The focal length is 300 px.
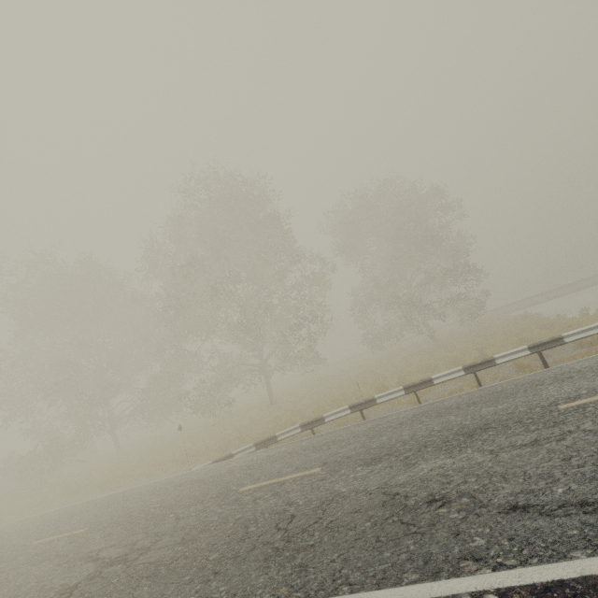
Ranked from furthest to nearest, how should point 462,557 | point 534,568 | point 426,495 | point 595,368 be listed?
point 595,368, point 426,495, point 462,557, point 534,568

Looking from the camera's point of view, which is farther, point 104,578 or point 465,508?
point 104,578

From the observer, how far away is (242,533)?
5473mm

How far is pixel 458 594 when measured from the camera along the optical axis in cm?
302

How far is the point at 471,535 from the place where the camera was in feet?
11.9

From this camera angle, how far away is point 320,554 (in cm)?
424

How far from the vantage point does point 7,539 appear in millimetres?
10727

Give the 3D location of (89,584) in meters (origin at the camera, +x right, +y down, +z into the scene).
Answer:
(-3.95, 5.38, 5.64)

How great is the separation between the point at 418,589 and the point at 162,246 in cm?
2290

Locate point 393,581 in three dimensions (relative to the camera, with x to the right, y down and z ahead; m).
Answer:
(1.08, 3.23, 3.41)

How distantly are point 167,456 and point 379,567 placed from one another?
15029 mm

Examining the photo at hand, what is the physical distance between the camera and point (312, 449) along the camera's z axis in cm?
886

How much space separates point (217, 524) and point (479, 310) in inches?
1055

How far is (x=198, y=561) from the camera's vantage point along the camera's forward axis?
16.8ft

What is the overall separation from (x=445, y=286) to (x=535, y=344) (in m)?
16.1

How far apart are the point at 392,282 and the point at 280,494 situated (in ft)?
72.8

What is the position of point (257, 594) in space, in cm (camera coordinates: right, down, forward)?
(-55, 390, 394)

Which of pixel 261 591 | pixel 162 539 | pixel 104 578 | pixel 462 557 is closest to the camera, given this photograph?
pixel 462 557

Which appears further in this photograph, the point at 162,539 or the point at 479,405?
the point at 479,405

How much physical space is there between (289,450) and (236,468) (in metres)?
1.79

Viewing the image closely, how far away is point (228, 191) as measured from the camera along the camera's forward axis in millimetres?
22391

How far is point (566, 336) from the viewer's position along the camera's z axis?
913 cm

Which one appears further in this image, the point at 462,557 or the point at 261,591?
the point at 261,591
